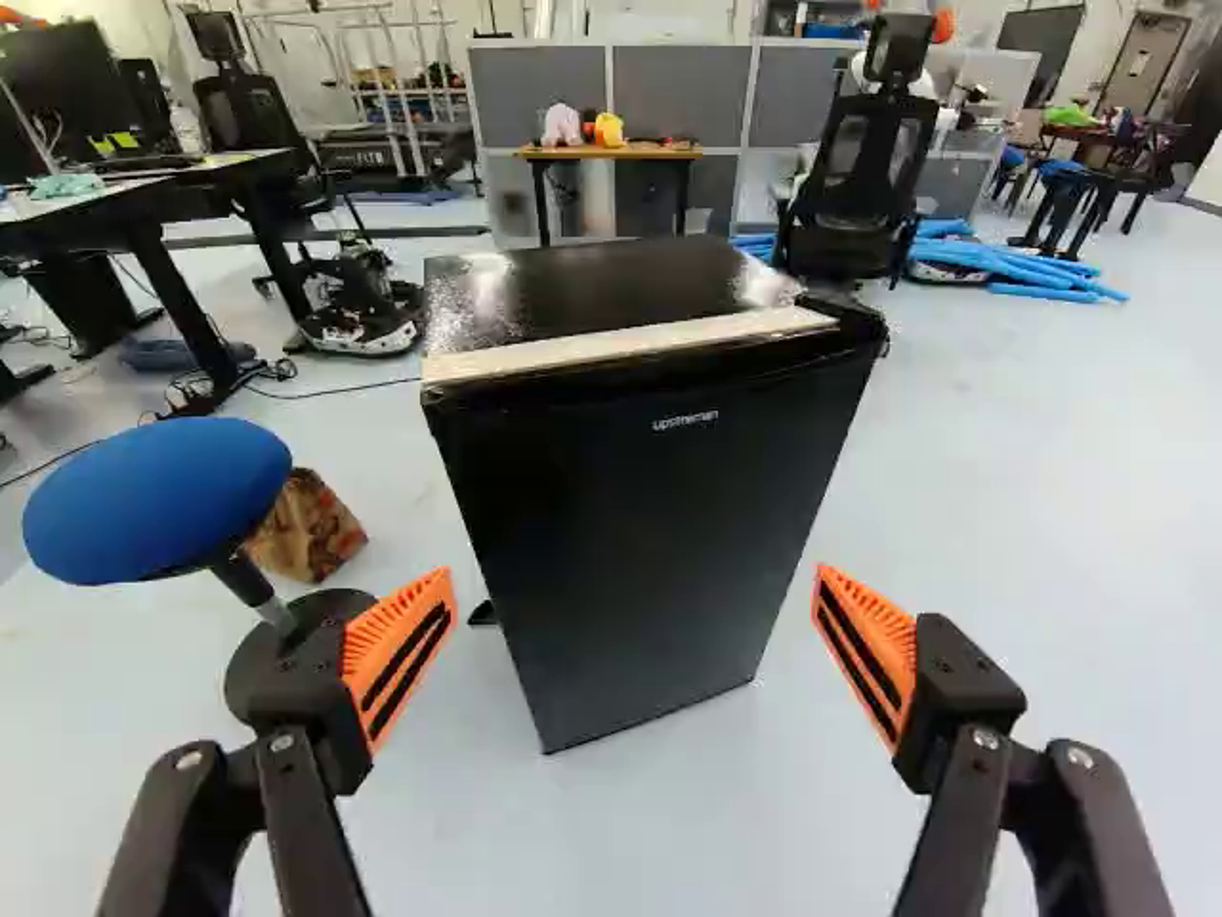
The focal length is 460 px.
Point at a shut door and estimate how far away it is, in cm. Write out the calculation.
Pixel: (659, 518)
Edge pixels: (484, 574), (837, 451)
Size in the image = √((837 - 484)² + (574 - 451)²) = 374 px
Physical size ≈ 44.1 cm
Depth = focal length · physical size / size in the image = 460 · 44.1 / 374 = 54.2 cm
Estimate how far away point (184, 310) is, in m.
1.607
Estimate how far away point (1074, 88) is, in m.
5.399
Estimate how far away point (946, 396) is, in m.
1.858
